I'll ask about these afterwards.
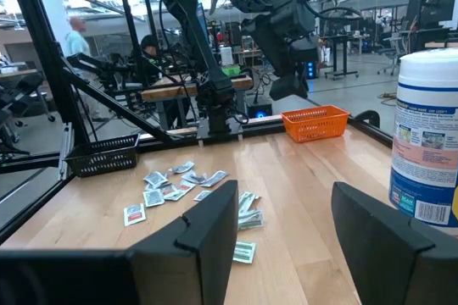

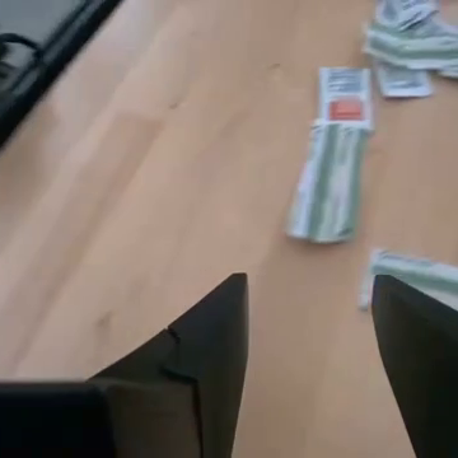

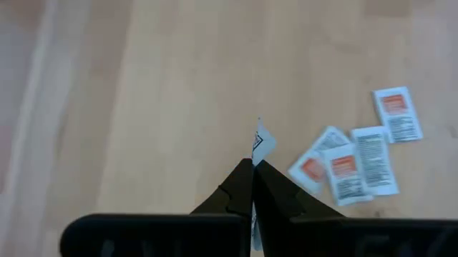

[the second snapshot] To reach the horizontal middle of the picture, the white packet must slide left.
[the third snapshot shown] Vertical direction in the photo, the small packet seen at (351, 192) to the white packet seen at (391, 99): up.
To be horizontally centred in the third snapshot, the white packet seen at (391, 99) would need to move left.
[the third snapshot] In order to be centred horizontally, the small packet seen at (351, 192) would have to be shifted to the left.
